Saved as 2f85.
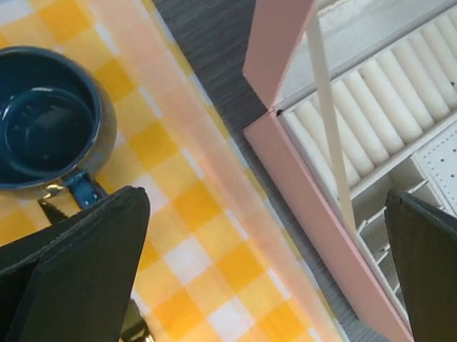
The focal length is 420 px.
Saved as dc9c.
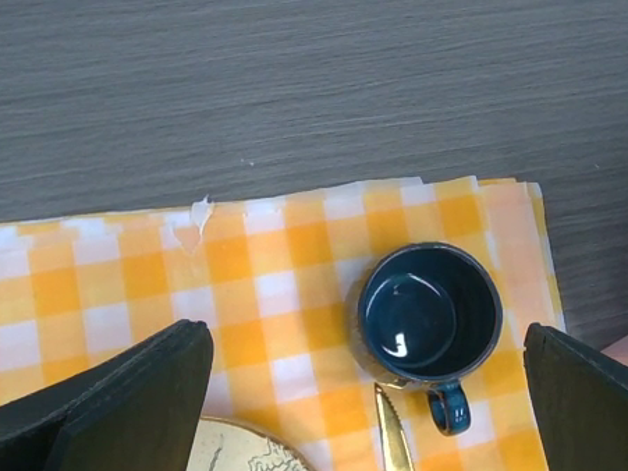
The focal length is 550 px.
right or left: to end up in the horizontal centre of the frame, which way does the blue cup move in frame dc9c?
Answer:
left
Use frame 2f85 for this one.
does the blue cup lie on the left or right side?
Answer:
left
